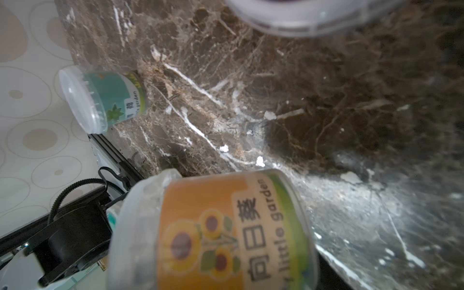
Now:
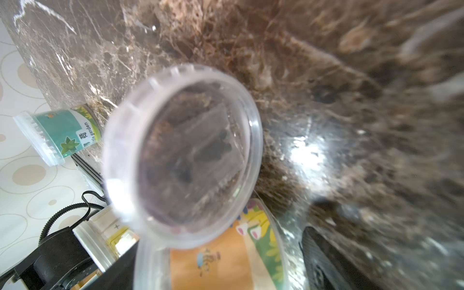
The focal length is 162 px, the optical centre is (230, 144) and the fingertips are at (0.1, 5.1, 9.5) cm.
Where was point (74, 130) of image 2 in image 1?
[123, 98]
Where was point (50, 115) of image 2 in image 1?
[100, 75]
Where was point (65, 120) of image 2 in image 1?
[116, 84]
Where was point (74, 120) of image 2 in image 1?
[124, 86]
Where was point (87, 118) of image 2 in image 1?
[136, 87]
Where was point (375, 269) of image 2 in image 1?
out of view
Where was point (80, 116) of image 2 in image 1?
[130, 83]
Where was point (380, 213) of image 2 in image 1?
out of view
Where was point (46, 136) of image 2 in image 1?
[96, 98]
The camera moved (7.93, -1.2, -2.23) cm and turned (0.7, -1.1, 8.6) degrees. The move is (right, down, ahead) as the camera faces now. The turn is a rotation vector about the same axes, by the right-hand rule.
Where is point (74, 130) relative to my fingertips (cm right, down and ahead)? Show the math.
Match in image 1: (123, 98)
Lens distortion: small
Corrected for the turn = (123, 98) rotated by (-0.7, 1.1, -8.6) degrees = (122, 117)
Shift in x = 122 - 74 = 48 px
Pixels from centre = 122 - 230 = -108 px
Depth = (focal length · move right - pixels from centre · move ahead) / shift = (162 · 7.93 - (-108) · (-2.23)) / 48 = (1284.66 - 240.84) / 48 = 1043.82 / 48 = 21.7 cm
Right of the camera ≈ -21.0 cm
Down from the camera ≈ -1.6 cm
From the fingertips = (right, down, depth) - fingertips = (-21.0, -1.6, 21.7) - (0.1, 5.1, 9.5) = (-21.1, -6.7, 12.2) cm
Between the fingers? no
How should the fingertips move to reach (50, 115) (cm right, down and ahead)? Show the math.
Match in image 1: (100, 75)
Lens distortion: small
Corrected for the turn = (100, 75) rotated by (-0.7, 1.1, -8.6) degrees = (97, 98)
Shift in x = 97 - 50 = 47 px
Pixels from centre = 97 - 230 = -133 px
Depth = (focal length · move right - pixels from centre · move ahead) / shift = (162 · 7.93 - (-133) · (-2.23)) / 47 = (1284.66 - 296.59) / 47 = 988.07 / 47 = 21.0 cm
Right of the camera ≈ -23.5 cm
Down from the camera ≈ -3.4 cm
From the fingertips = (right, down, depth) - fingertips = (-23.5, -3.4, 21.0) - (0.1, 5.1, 9.5) = (-23.6, -8.5, 11.5) cm
Between the fingers? no
